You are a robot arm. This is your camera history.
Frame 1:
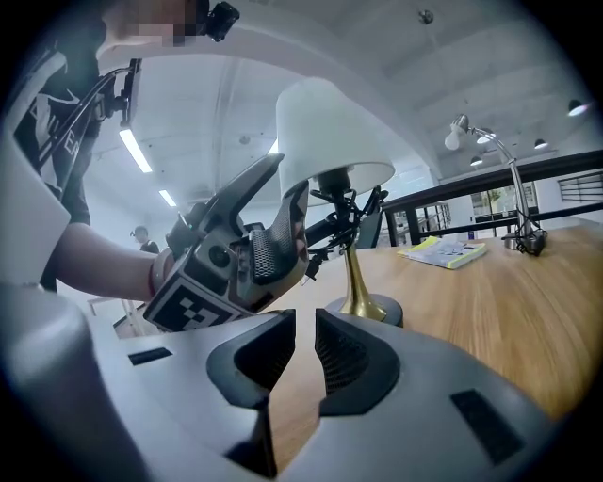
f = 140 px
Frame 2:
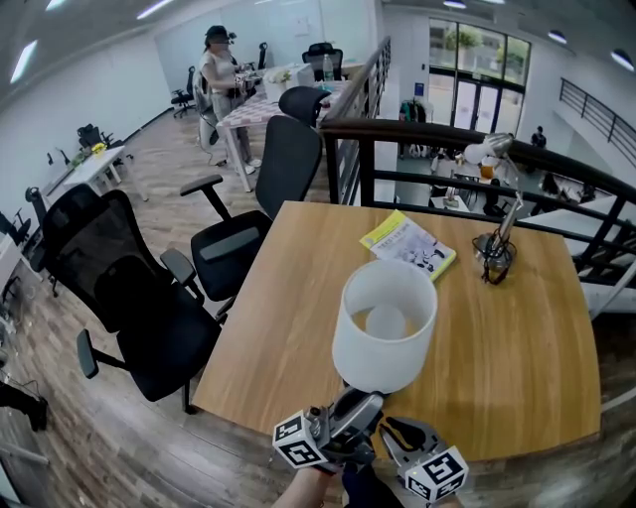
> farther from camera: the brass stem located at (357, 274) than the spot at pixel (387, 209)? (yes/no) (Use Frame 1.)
no
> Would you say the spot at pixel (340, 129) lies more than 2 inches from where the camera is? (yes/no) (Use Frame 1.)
yes
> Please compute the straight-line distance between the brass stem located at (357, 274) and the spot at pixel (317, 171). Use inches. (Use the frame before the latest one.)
around 5.8 inches
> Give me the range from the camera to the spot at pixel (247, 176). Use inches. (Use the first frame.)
around 4.6 inches
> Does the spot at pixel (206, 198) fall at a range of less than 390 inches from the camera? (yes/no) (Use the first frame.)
yes
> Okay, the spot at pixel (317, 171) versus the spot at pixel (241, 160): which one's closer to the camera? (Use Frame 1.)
the spot at pixel (317, 171)
